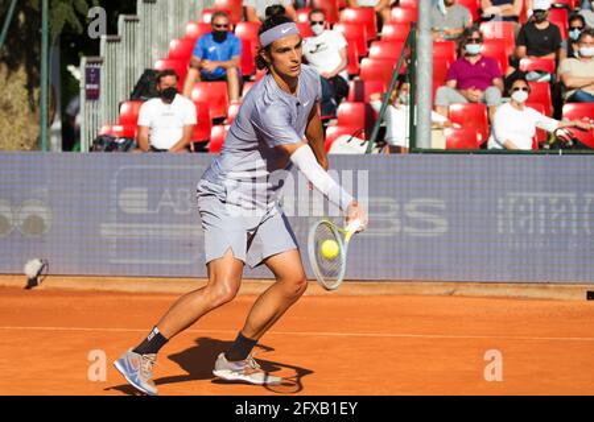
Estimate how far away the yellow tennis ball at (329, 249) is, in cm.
789.5
